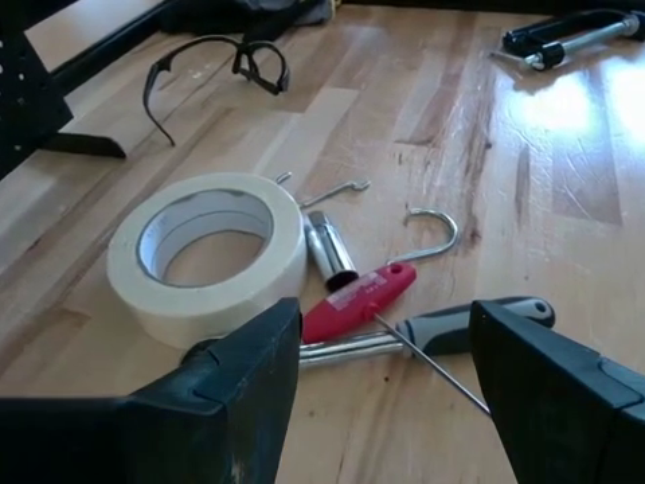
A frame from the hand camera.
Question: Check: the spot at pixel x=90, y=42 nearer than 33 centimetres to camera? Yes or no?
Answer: No.

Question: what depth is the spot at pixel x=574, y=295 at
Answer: The camera is 25.0 centimetres from the spot at pixel x=574, y=295.

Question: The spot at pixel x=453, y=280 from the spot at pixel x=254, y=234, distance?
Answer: Estimated: 13.8 centimetres.

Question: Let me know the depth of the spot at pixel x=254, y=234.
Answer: The camera is 30.8 centimetres from the spot at pixel x=254, y=234.

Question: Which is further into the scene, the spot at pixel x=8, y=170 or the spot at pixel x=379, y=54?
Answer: The spot at pixel x=379, y=54 lies farther out.

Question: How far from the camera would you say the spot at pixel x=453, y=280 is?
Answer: That's 26.6 centimetres.

